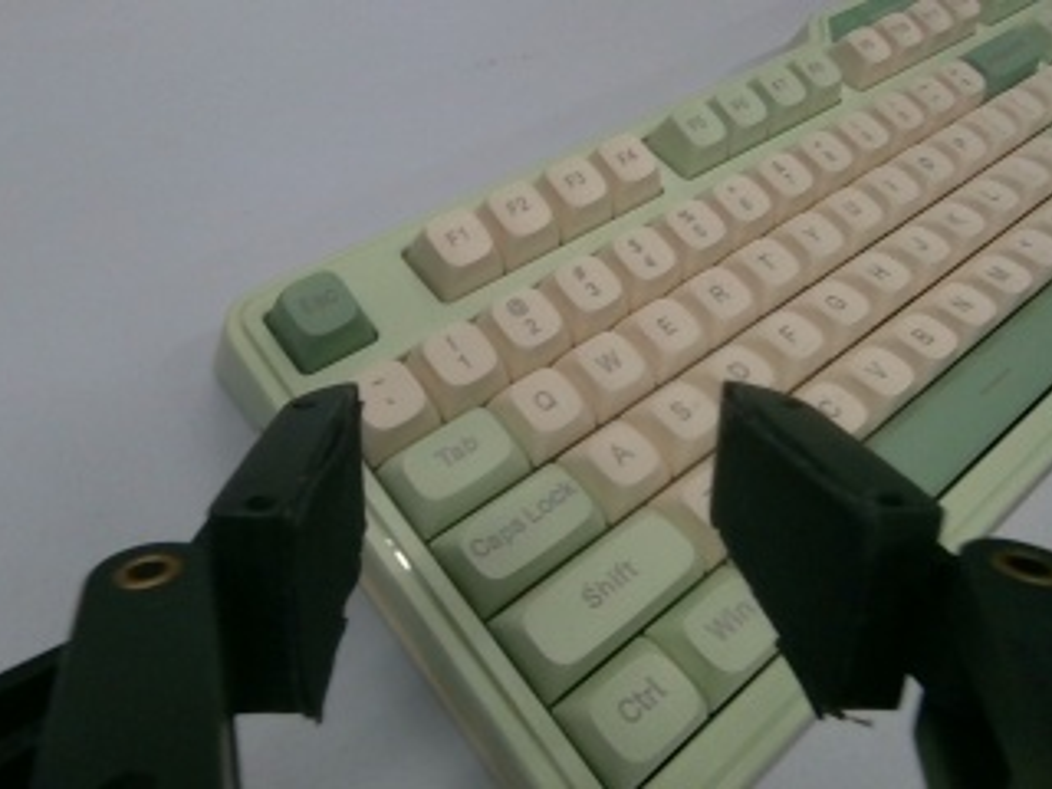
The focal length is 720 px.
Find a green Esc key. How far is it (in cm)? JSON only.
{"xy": [320, 320], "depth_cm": 15.4}
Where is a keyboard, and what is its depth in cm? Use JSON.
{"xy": [859, 238], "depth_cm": 19.5}
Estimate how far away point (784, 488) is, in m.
0.081
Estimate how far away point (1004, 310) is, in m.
0.184
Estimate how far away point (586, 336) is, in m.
0.168
